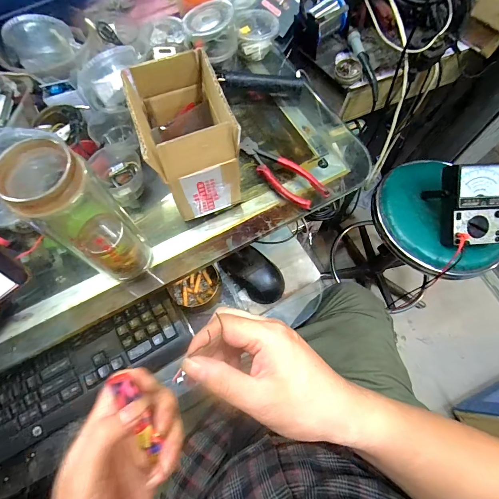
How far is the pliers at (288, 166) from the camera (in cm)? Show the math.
Opposite edges: (243, 139), (325, 197)
Actual size across the view: about 13.6 cm
Size in pixels = sqrt((325 - 243)^2 + (197 - 139)^2) = 100 px
Focal length: about 300 px
Distance from the camera = focal length * actual size / size in pixels = 300 * 13.6 / 100 = 40.8 cm
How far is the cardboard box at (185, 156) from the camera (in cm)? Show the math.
Opposite edges: (162, 59), (214, 213)
Actual size across the view: about 19.3 cm
Size in pixels = sqrt((214 - 162)^2 + (213 - 59)^2) = 163 px
Distance from the camera = focal length * actual size / size in pixels = 300 * 19.3 / 163 = 35.5 cm
